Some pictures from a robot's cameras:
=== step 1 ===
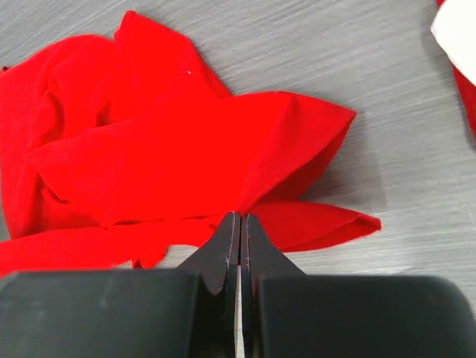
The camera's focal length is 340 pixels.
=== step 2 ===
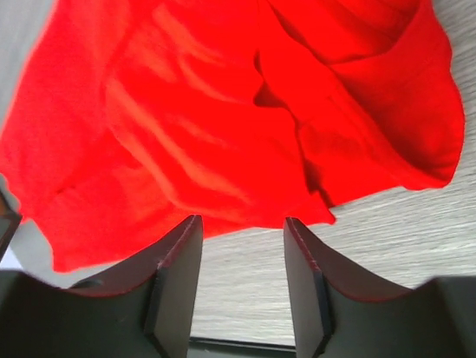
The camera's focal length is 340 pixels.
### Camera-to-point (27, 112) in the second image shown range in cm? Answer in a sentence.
Point (27, 112) in the second image shown appears at a camera distance of 42.4cm.

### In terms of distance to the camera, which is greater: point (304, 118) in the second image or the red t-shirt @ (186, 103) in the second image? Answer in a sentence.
Of the two, point (304, 118) in the second image and the red t-shirt @ (186, 103) in the second image, the farther is the red t-shirt @ (186, 103) in the second image.

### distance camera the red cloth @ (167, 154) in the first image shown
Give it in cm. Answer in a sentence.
The red cloth @ (167, 154) in the first image shown has a depth from the camera of 36.4cm.

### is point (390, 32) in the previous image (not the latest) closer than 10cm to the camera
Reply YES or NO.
NO

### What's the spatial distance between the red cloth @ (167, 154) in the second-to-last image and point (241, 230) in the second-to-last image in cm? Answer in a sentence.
As the crow flies, the red cloth @ (167, 154) in the second-to-last image to point (241, 230) in the second-to-last image is 25.8cm.

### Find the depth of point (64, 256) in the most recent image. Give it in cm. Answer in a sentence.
The camera's distance to point (64, 256) in the most recent image comes out to 53.3cm.

